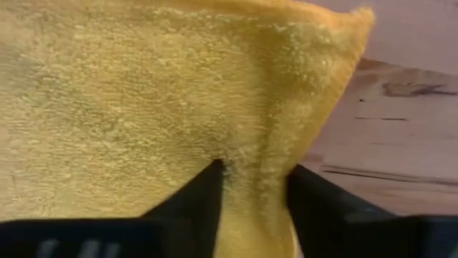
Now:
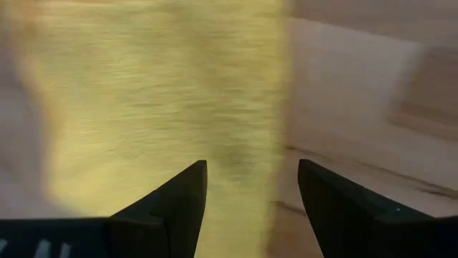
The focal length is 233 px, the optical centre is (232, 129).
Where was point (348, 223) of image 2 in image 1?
on the gripper
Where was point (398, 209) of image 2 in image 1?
on the gripper
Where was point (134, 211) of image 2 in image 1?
on the gripper
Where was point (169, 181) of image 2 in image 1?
on the gripper
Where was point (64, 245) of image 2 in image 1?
on the gripper
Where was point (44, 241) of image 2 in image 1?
on the gripper
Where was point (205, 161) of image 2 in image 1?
on the gripper
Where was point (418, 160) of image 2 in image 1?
out of view
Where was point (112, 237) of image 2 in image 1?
on the gripper
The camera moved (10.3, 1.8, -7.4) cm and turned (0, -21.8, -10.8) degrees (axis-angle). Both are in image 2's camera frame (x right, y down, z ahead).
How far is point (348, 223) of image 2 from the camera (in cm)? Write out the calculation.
Same point in image 1: it moves with the camera, so can't triangulate
Estimated depth ≈ 6.8 cm
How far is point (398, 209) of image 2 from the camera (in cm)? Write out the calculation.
Same point in image 1: it moves with the camera, so can't triangulate
Estimated depth ≈ 6.1 cm
